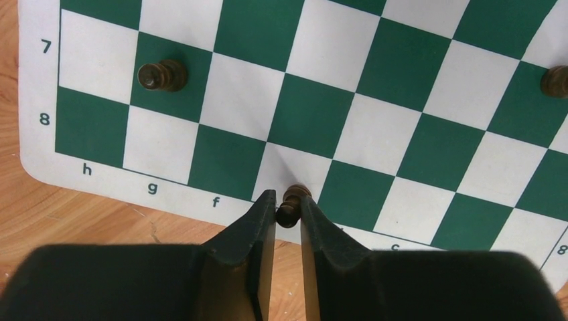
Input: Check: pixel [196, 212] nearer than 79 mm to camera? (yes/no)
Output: No.
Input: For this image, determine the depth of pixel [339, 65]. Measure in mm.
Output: 144
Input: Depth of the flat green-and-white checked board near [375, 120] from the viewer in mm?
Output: 153
